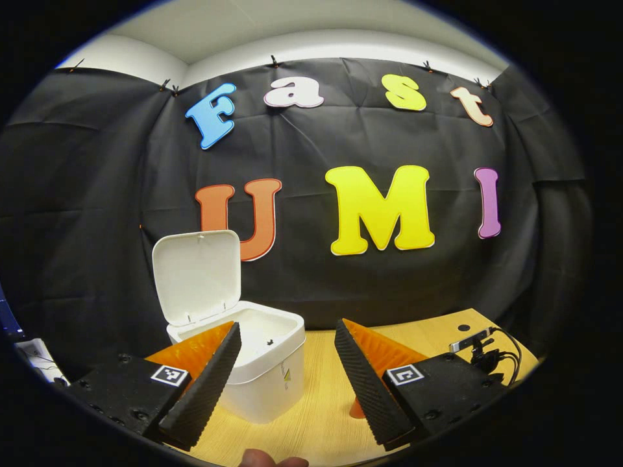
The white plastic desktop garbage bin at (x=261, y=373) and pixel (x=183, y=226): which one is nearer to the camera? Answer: The white plastic desktop garbage bin at (x=261, y=373).
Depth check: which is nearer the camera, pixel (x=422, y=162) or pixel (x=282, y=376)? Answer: Pixel (x=282, y=376).
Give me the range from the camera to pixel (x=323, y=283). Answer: 618 mm.
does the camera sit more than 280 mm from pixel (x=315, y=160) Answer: Yep.
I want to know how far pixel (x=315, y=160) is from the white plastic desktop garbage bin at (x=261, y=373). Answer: 622 mm.
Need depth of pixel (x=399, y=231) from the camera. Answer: 590 mm.
